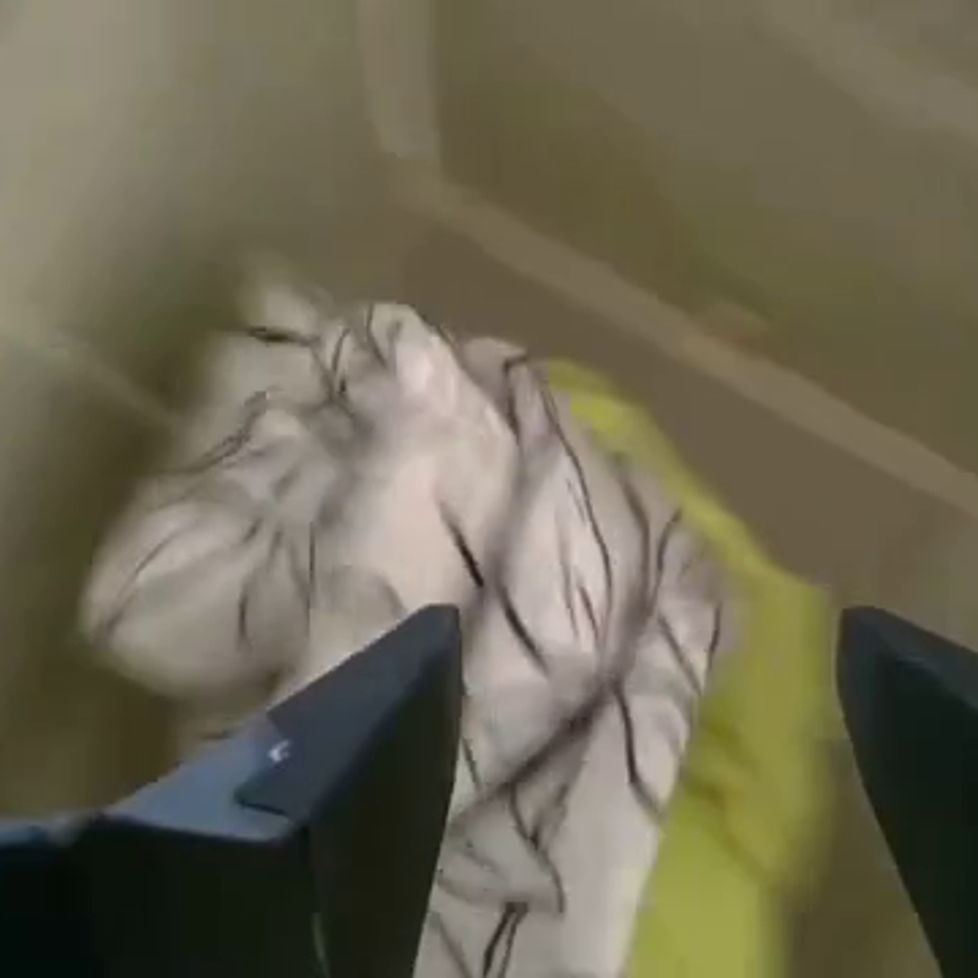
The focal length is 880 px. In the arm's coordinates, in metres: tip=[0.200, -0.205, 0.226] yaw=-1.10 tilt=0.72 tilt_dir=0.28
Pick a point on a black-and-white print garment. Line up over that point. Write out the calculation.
Black-and-white print garment: pixel (392, 528)
Spot straight below the gripper: (562, 714)
Error right in the image ≈ -0.040 m
Error up in the image ≈ 0.037 m
Image right, in the arm's axes = (cos(yaw), sin(yaw)) = (cos(-1.10), sin(-1.10)) = (0.454, -0.891)
Image up, in the arm's axes = (-sin(yaw), cos(yaw)) = (0.891, 0.454)
Move = error right × image right + error up × image up = -0.040 × (0.454, -0.891) + 0.037 × (0.891, 0.454) = (0.015, 0.052) m
Target = tip + move = (0.200, -0.205) + (0.015, 0.052) = (0.215, -0.153) m
Distance to move = √(0.015² + 0.052²) = 0.054 m
Lined up already (within 0.02 m)? 0.054 ≥ 0.02, so no
